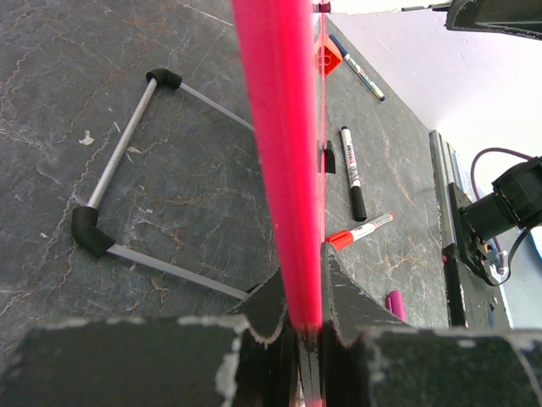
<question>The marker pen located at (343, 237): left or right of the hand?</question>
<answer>Going by the photo, right.</answer>
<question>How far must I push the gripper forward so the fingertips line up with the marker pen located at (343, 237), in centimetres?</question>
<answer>That'd be 10cm.</answer>
